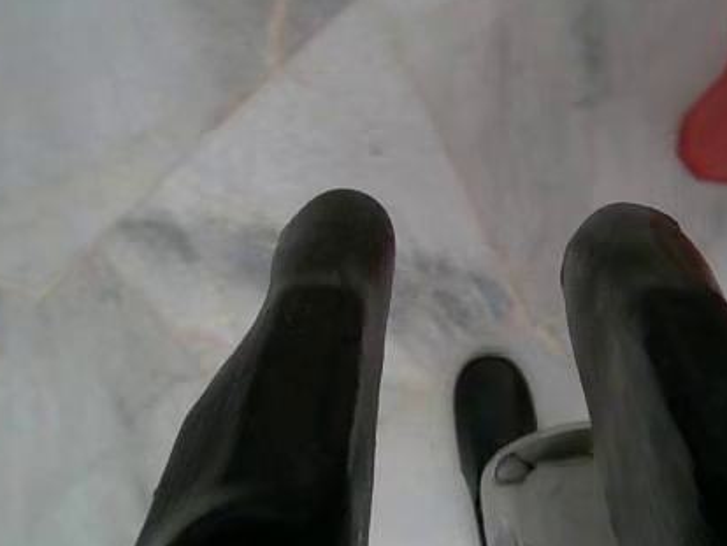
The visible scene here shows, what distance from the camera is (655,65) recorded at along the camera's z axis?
24.23 inches

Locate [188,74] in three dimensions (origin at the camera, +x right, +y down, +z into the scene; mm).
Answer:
(-172, -196, 706)

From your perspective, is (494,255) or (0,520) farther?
(0,520)

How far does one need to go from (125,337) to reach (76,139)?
0.205 metres

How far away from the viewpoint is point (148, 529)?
64 mm

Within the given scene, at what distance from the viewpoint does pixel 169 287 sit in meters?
0.699

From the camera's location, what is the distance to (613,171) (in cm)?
62.0

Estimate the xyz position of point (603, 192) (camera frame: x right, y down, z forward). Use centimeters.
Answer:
(21.5, -7.2, 62.1)

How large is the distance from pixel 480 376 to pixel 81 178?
0.433 m

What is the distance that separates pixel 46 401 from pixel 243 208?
0.866ft

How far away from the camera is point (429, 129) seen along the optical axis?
65.5 centimetres

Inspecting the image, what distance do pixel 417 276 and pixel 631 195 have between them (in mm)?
206

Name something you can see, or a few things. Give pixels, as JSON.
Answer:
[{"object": "marble floor", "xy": [74, 58]}]

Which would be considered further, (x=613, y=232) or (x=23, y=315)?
(x=23, y=315)

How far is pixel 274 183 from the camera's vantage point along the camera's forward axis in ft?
2.237

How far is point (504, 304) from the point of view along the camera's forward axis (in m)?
0.634

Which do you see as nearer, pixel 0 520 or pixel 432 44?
pixel 432 44

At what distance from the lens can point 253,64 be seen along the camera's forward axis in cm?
69.2
